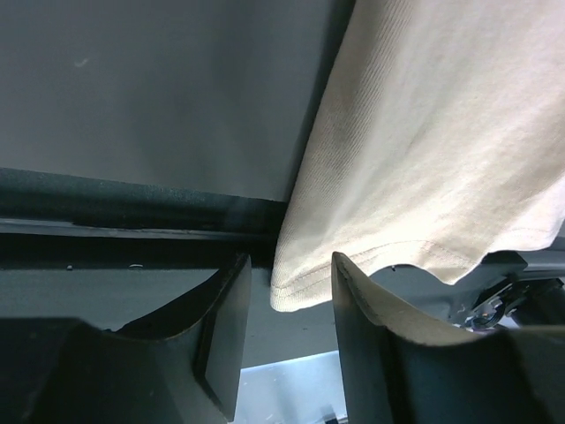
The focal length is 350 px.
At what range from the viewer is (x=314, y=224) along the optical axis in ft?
0.447

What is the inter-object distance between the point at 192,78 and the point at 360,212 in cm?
9.1

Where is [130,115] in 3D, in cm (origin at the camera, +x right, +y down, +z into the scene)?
(-3.8, -2.4, 8.3)

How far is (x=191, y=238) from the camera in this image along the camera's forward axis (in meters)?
0.144

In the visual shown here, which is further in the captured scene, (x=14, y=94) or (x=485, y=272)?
(x=485, y=272)

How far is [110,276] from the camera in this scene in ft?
0.411

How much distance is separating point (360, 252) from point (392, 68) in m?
0.103

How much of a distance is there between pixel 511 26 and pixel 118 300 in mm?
165

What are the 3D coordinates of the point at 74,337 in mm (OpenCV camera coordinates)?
(-22, 13, 36)

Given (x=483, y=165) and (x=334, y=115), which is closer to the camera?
(x=334, y=115)

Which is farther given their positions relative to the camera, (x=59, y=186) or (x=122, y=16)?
(x=59, y=186)

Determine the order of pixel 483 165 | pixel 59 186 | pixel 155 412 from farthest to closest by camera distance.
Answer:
pixel 483 165, pixel 59 186, pixel 155 412

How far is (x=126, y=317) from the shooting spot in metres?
0.147

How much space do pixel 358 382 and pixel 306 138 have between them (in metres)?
0.071

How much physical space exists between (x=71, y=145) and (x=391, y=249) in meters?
0.156

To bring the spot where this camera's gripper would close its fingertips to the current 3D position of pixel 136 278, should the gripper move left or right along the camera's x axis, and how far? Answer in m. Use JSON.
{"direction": "left", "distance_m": 0.059}

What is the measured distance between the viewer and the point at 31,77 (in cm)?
7.0

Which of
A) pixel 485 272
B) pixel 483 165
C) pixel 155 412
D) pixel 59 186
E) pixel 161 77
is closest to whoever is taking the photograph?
pixel 155 412

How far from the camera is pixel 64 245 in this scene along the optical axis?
116mm

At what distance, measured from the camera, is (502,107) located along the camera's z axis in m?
0.129

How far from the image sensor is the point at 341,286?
0.112 metres

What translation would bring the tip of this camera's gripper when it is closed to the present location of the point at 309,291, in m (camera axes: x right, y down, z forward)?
(0.010, 0.020, 0.022)

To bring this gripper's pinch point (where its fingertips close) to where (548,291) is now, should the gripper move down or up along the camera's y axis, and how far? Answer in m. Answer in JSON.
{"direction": "down", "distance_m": 0.065}

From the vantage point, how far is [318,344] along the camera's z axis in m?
0.264

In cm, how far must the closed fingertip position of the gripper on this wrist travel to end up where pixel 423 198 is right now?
6.7

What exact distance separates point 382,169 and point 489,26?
54 mm

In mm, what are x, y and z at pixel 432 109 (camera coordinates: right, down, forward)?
(50, -36, 118)
